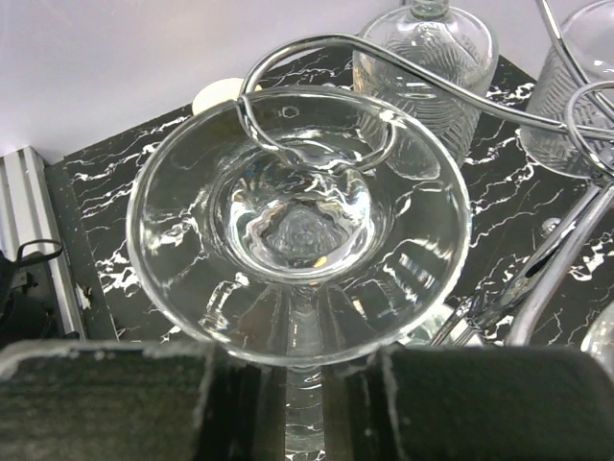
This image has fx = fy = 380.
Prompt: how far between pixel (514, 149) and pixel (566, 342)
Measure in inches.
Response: roughly 10.6 in

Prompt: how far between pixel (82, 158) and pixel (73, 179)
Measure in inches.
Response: roughly 1.5 in

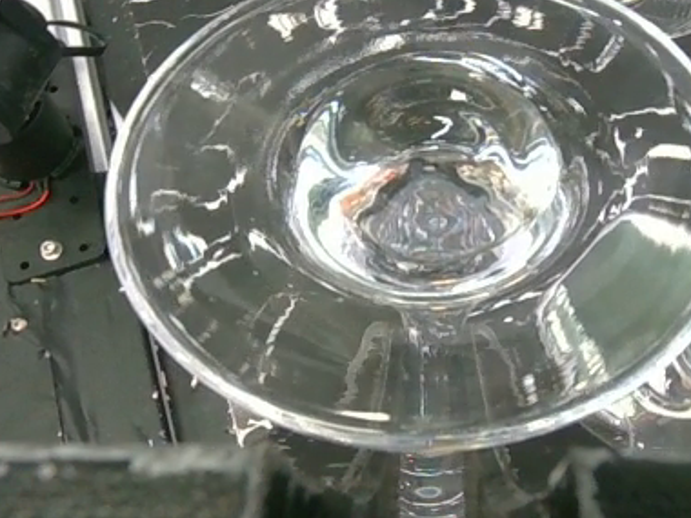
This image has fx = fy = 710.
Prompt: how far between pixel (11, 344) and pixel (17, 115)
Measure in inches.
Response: roughly 6.0 in

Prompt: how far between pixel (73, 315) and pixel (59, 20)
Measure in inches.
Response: roughly 10.0 in

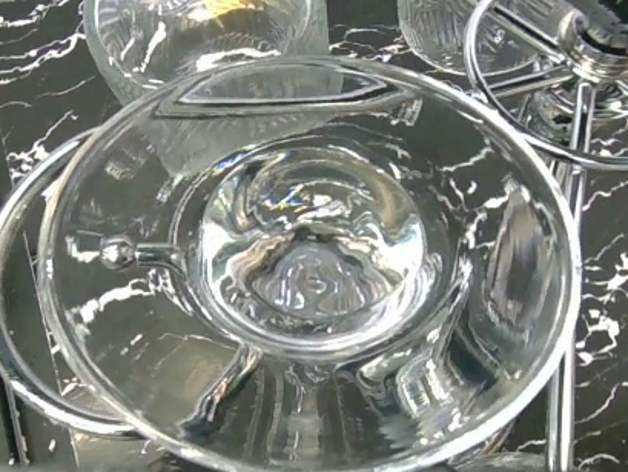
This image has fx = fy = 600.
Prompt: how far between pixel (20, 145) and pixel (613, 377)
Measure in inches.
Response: roughly 19.9 in

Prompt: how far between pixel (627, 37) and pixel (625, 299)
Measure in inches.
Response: roughly 15.0 in

